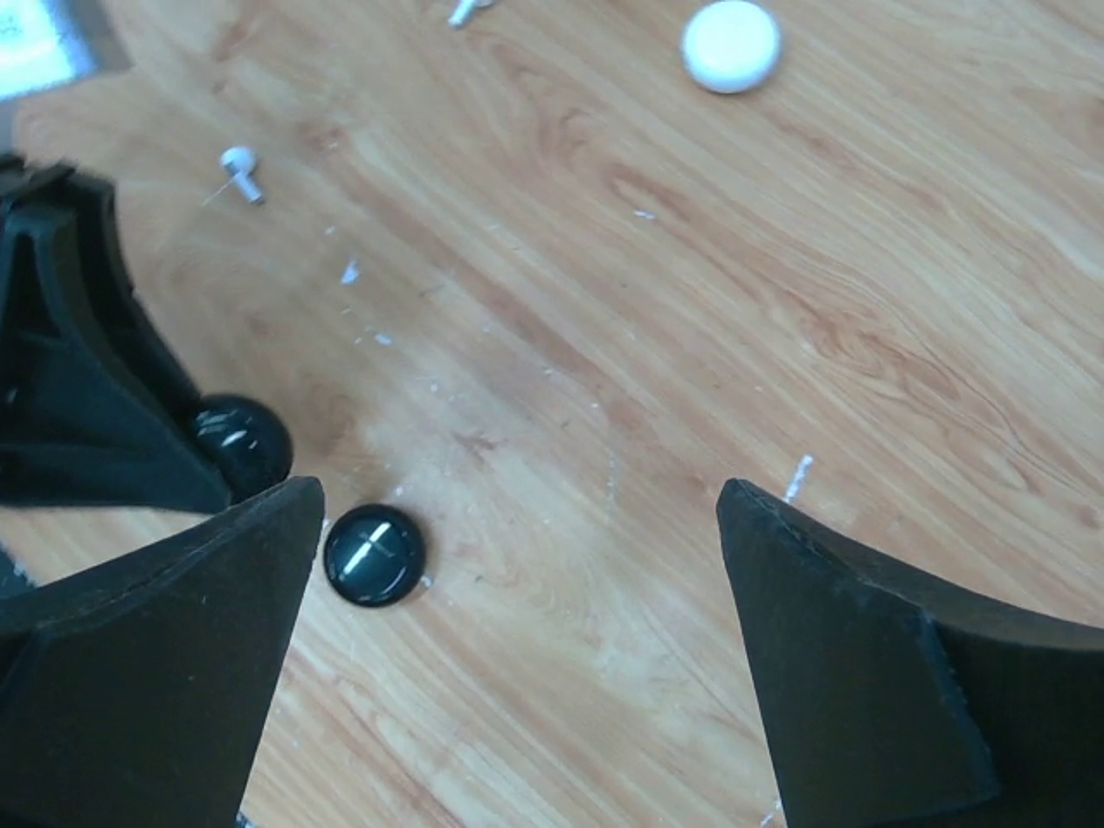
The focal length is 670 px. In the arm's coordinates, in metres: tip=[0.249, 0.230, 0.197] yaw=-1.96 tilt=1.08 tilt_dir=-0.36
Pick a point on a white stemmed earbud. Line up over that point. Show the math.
White stemmed earbud: pixel (238, 159)
Going straight down, the gripper lands at: (554, 529)
Offset right in the picture ≈ -0.173 m
Offset up in the picture ≈ 0.198 m
Picture right, in the arm's axes = (cos(yaw), sin(yaw)) = (cos(-1.96), sin(-1.96)) = (-0.379, -0.925)
Picture up, in the arm's axes = (-sin(yaw), cos(yaw)) = (0.925, -0.379)
Move = offset right × picture right + offset up × picture up = -0.173 × (-0.379, -0.925) + 0.198 × (0.925, -0.379) = (0.249, 0.085) m
Target = tip + move = (0.249, 0.230) + (0.249, 0.085) = (0.498, 0.315) m
Distance to move = √(0.249² + 0.085²) = 0.263 m
Already lined up (within 0.02 m)? 0.263 ≥ 0.02, so no
